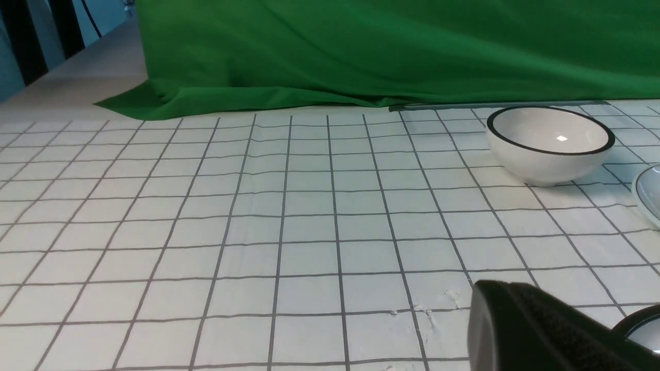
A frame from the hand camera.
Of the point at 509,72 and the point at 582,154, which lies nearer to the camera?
point at 582,154

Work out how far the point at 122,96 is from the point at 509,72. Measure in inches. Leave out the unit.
21.1

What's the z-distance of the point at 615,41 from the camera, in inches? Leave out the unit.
24.2

